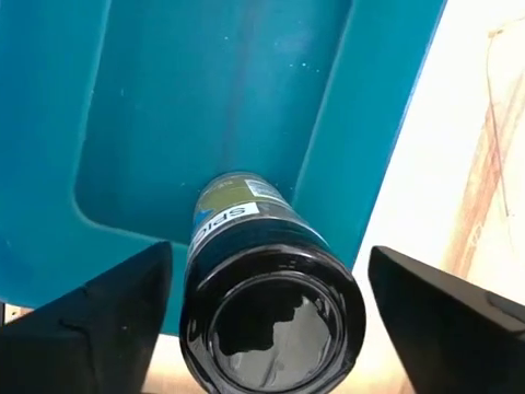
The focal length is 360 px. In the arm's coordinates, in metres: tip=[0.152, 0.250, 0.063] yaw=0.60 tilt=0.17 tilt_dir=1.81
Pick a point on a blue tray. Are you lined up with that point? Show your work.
Blue tray: at (153, 94)
Where the gripper would land: (274, 258)
Error right in the picture: about -0.048 m
Error up in the picture: about 0.054 m
Picture right, in the arm's axes = (cos(yaw), sin(yaw)) = (cos(0.60), sin(0.60)) = (0.825, 0.565)
Picture up, in the arm's axes = (-sin(yaw), cos(yaw)) = (-0.565, 0.825)
Move = error right * picture right + error up * picture up = -0.048 * (0.825, 0.565) + 0.054 * (-0.565, 0.825) = (-0.070, 0.017) m
Target = tip + move = (0.152, 0.250) + (-0.070, 0.017) = (0.082, 0.267) m
Distance to move = sqrt((-0.070)^2 + 0.017^2) = 0.072 m
Lined up (within 0.02 m)? 0.072 >= 0.02, so no
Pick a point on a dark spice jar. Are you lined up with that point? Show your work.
Dark spice jar: at (272, 329)
Where the gripper would land: (274, 258)
Error right in the picture: about -0.005 m
Error up in the picture: about -0.007 m
Picture right, in the arm's axes = (cos(yaw), sin(yaw)) = (cos(0.60), sin(0.60)) = (0.825, 0.565)
Picture up, in the arm's axes = (-sin(yaw), cos(yaw)) = (-0.565, 0.825)
Move = error right * picture right + error up * picture up = -0.005 * (0.825, 0.565) + (-0.007) * (-0.565, 0.825) = (0.000, -0.009) m
Target = tip + move = (0.152, 0.250) + (0.000, -0.009) = (0.152, 0.241) m
Distance to move = sqrt(0.000^2 + (-0.009)^2) = 0.009 m
Lined up (within 0.02 m)? 0.009 < 0.02, so yes
